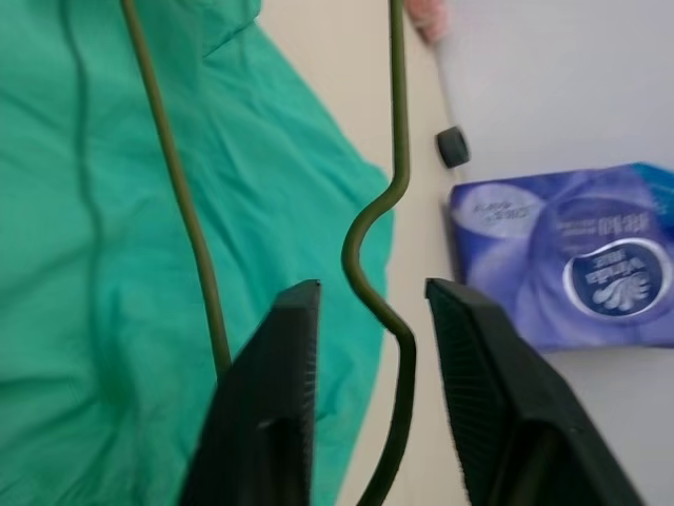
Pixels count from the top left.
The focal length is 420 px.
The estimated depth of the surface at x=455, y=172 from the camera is 728 mm.
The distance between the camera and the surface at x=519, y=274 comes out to 532 mm.
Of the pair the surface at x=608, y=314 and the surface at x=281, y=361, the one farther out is the surface at x=608, y=314.
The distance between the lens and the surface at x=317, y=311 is 85 mm.
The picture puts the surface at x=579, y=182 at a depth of 556 mm.
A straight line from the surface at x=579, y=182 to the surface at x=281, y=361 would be 606 mm long.
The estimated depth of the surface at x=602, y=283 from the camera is 517 mm.
